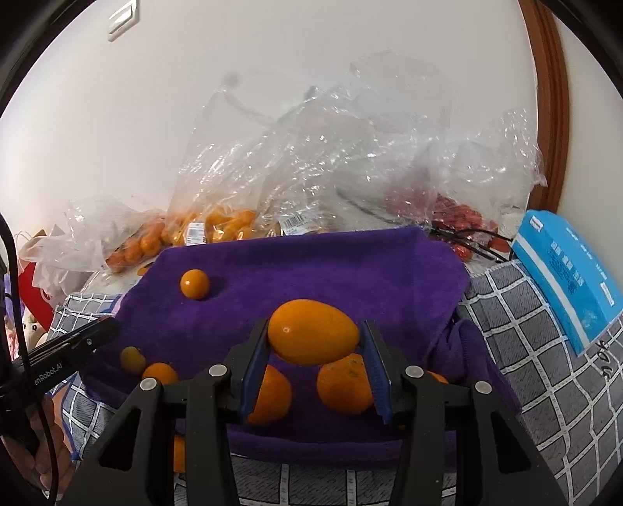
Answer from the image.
(1) Report the depth value at pixel column 251, row 342. Tell me briefly.
Solution: Approximately 0.094m.
(2) Is pixel column 483, row 297 nearer the camera than pixel column 500, row 174, or is it the reverse? Answer in a sentence.
Solution: Pretty sure it's pixel column 483, row 297.
(3) Which has the larger depth value, pixel column 373, row 81 or pixel column 239, row 277? Tell me briefly.
Solution: Pixel column 239, row 277, I'd say.
(4) How far apart, point to point, are pixel column 500, row 174 and pixel column 373, row 81? Answer in a sentence.
Solution: My estimate is 0.250m.
(5) i need the depth for pixel column 190, row 244
Tell me briefly.
Solution: 0.319m.
(6) What's the camera depth reading for pixel column 271, row 95? Tell me briefly.
Solution: Depth: 0.293m.
